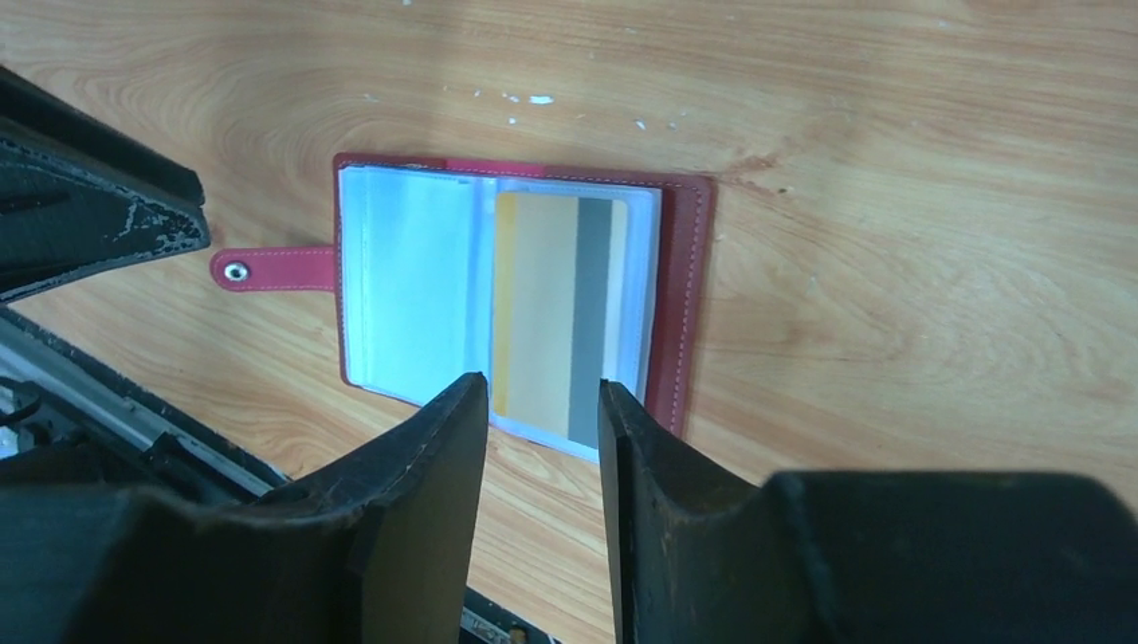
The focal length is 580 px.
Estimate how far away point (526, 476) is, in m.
0.23
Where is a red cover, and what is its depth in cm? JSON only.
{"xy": [282, 269], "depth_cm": 25.7}
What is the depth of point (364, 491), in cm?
7.5
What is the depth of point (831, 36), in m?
0.16
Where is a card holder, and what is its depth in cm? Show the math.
Pixel: (428, 260)
Opposite edges: (444, 378), (470, 161)
Size in pixels = sqrt((470 - 444)^2 + (378 - 161)^2) = 219 px
True size: about 8.5 cm
Distance = focal length * true size / size in pixels = 580 * 8.5 / 219 = 22.5 cm
